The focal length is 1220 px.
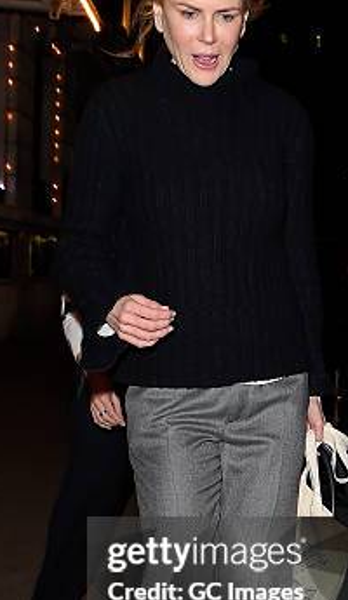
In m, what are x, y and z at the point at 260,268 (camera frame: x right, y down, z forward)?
(0.21, -0.08, 2.99)

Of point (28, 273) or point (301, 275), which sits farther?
point (28, 273)

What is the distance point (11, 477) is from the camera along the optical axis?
801 centimetres

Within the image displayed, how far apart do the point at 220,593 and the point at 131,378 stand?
0.59 meters

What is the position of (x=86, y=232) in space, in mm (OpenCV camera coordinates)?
(-210, -162, 2949)

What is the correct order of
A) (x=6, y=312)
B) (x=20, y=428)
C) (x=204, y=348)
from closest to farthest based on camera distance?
1. (x=204, y=348)
2. (x=20, y=428)
3. (x=6, y=312)

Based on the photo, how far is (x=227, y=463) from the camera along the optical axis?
3014 millimetres

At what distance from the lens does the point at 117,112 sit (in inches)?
117

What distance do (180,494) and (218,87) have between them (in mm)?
1005

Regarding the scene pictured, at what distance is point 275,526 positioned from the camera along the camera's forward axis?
3.01 m

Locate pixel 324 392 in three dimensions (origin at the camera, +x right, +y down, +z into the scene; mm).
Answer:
(391, 239, 3150)

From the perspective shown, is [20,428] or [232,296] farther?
[20,428]

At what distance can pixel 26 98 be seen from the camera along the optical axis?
21734mm

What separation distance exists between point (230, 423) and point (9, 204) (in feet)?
58.7

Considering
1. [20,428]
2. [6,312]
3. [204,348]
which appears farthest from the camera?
[6,312]

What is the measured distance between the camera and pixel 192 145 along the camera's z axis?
296 cm

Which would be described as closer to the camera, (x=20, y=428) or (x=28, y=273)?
(x=20, y=428)

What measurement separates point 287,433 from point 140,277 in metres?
0.53

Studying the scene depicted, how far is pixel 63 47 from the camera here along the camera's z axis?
2489cm

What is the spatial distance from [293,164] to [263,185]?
0.44 feet

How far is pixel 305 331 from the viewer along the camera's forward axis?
3.08 meters

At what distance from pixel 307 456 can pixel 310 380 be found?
0.95ft

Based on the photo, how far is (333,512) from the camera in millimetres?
3374
